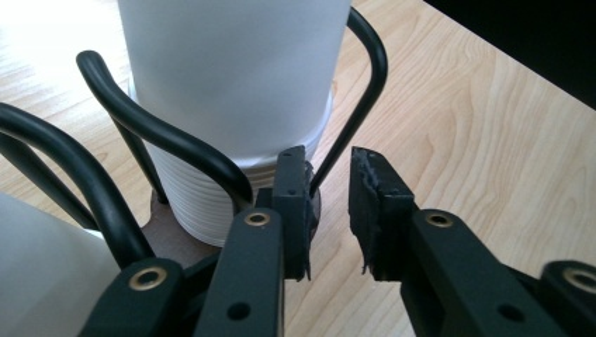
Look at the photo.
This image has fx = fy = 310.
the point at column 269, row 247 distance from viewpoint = 0.06 m.
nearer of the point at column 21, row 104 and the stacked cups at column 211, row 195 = The stacked cups at column 211, row 195.
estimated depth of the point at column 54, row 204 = 0.18 m.
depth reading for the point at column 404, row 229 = 0.08 m.
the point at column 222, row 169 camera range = 0.08 m.
